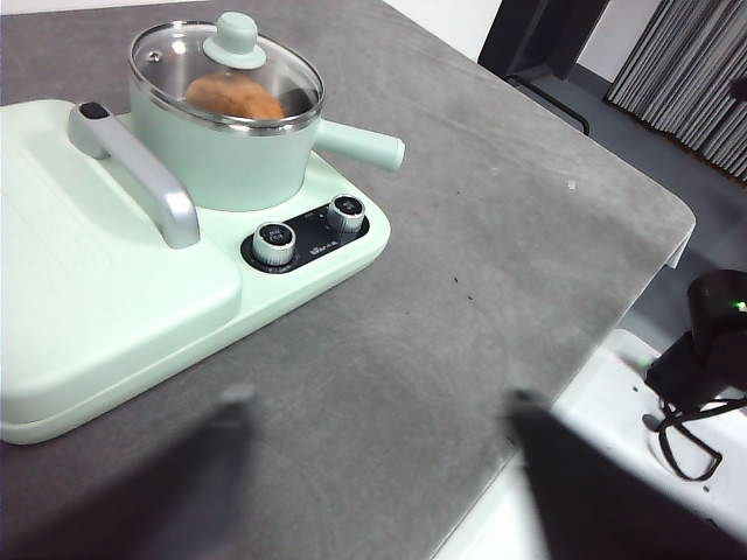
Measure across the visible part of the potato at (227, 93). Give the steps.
Physical size ≈ 7.3 cm
Opposite edges: (187, 89), (279, 100)
Apparent size = sqrt((279 - 187)^2 + (100 - 89)^2) = 93 px
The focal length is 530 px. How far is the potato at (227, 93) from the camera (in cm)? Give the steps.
Depth = focal length * physical size / apparent size = 530 * 7.3 / 93 = 41.6 cm
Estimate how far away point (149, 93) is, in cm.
39.4
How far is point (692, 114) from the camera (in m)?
3.21
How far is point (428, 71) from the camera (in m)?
0.92
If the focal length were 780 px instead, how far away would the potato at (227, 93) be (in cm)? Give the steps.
Depth = focal length * physical size / apparent size = 780 * 7.3 / 93 = 61.2 cm
